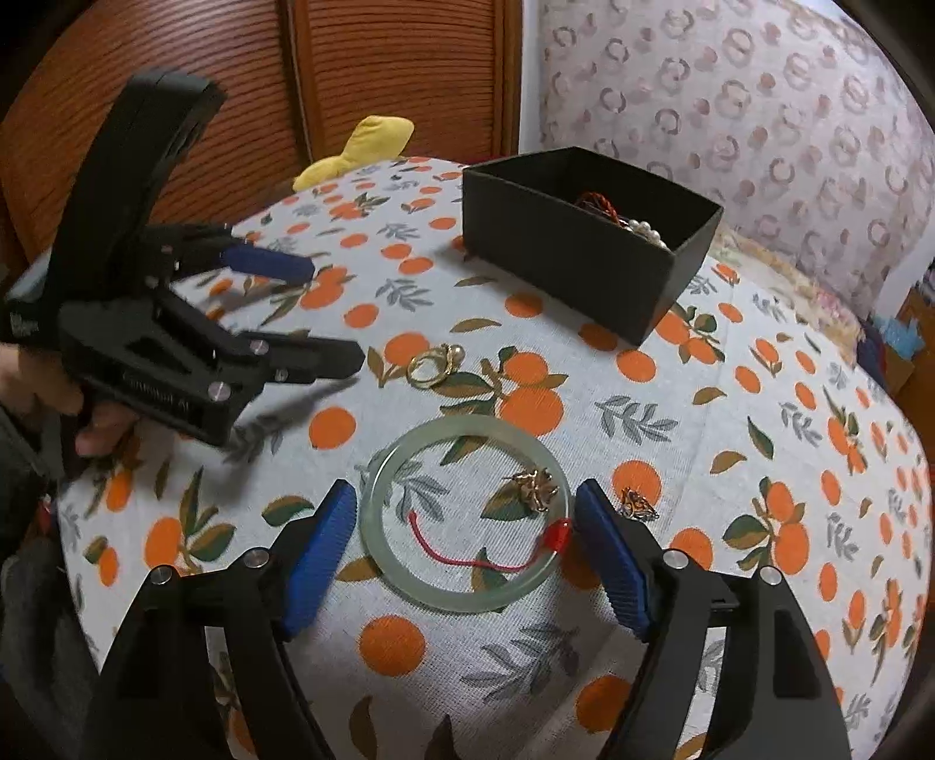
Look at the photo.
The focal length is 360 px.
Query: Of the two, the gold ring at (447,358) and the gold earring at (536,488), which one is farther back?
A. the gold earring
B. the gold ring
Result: B. the gold ring
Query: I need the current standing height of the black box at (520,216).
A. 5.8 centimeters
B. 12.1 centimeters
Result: A. 5.8 centimeters
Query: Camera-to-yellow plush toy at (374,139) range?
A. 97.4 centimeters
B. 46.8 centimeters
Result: B. 46.8 centimeters
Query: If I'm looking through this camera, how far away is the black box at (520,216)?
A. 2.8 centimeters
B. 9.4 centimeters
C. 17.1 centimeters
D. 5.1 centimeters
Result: C. 17.1 centimeters
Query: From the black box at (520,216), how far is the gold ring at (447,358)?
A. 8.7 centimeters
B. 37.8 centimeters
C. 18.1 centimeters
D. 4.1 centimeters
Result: A. 8.7 centimeters
